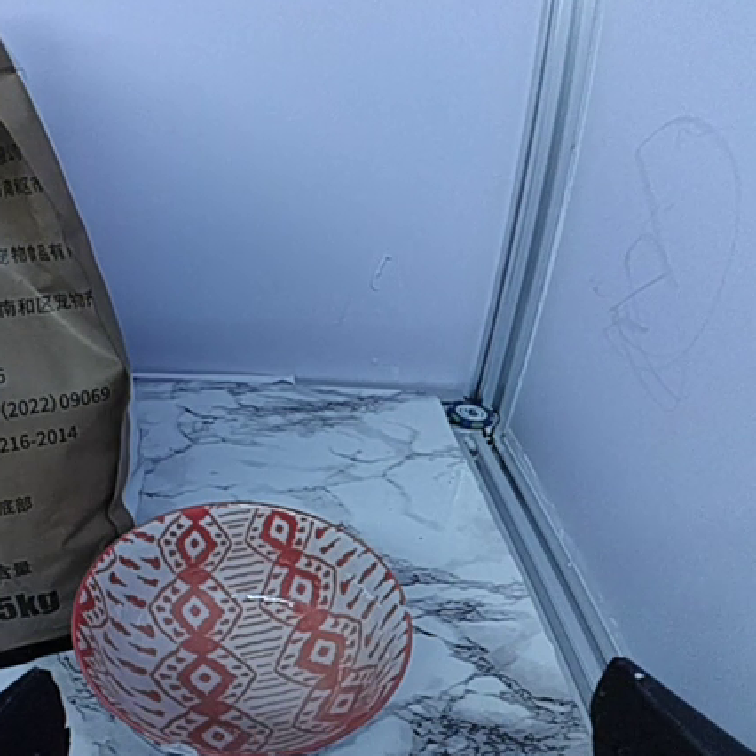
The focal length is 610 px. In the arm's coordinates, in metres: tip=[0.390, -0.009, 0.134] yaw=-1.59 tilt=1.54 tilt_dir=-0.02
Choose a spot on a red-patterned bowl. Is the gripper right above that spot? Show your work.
Red-patterned bowl: at (245, 632)
Spot straight below the gripper: below the picture
Gap right in the picture ≈ -0.022 m
Gap up in the picture ≈ 0.114 m
Picture right, in the arm's axes = (cos(yaw), sin(yaw)) = (cos(-1.59), sin(-1.59)) = (-0.019, -1.000)
Picture up, in the arm's axes = (-sin(yaw), cos(yaw)) = (1.000, -0.019)
Move = gap right × picture right + gap up × picture up = -0.022 × (-0.019, -1.000) + 0.114 × (1.000, -0.019) = (0.114, 0.020) m
Goal = tip + move = (0.390, -0.009) + (0.114, 0.020) = (0.504, 0.011) m
Length of the move = √(0.114² + 0.020²) = 0.116 m
Lined up (within 0.02 m)? 0.116 ≥ 0.02, so no
